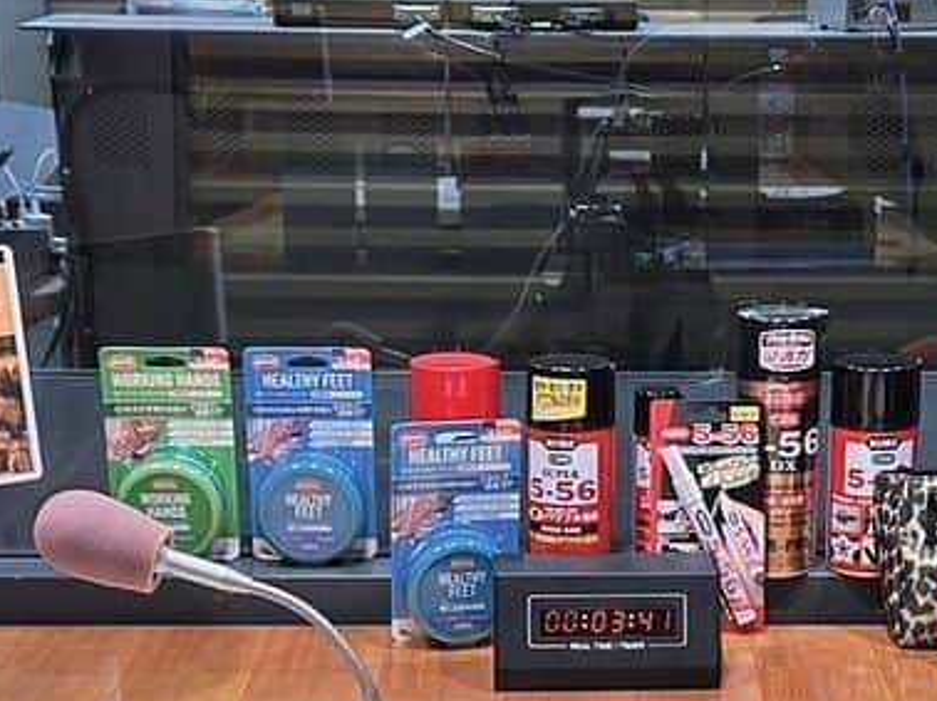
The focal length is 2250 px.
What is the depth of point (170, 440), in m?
2.21
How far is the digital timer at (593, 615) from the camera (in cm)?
200.0
